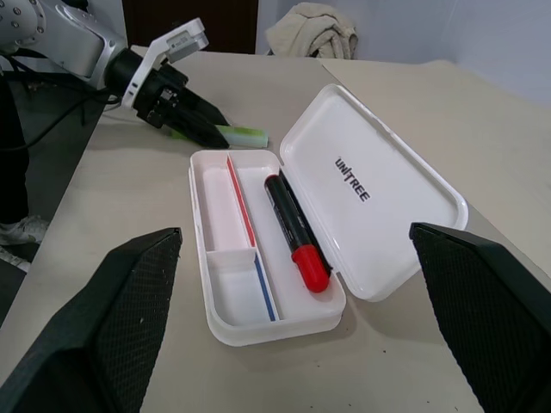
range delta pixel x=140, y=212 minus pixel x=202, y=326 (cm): 8.0
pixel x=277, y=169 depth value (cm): 33.0
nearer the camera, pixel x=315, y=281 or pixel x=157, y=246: pixel x=157, y=246
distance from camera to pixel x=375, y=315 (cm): 22.4
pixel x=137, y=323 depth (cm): 6.9
